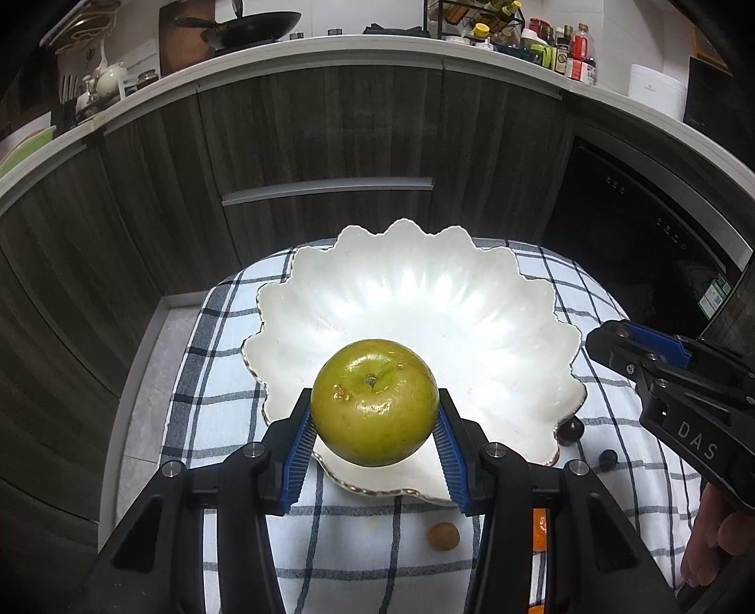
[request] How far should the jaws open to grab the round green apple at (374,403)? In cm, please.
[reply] 4.4 cm.
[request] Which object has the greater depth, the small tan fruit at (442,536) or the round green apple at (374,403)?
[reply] The small tan fruit.
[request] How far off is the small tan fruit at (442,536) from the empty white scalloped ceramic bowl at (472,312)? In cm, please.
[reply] 22.5 cm.
